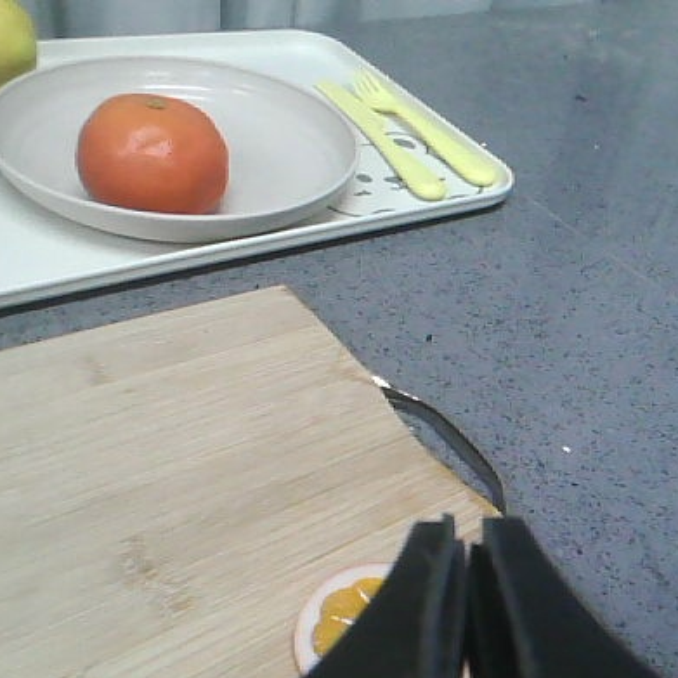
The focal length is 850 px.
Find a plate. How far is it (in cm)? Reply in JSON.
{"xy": [293, 148], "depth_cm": 53.7}
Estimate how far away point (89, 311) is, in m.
0.388
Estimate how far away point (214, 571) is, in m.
0.277
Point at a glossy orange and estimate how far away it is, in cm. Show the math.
Location: (149, 151)
Edge pixels: (145, 210), (162, 95)
Apparent size = √((162 − 145)² + (210 − 95)²) = 116 px
Physical size ≈ 5.9 cm
Depth = focal length × physical size / apparent size = 850 × 5.9 / 116 = 43.2 cm
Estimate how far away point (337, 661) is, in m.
0.081
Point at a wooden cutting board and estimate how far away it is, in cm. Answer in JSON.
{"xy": [139, 493], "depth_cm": 29.5}
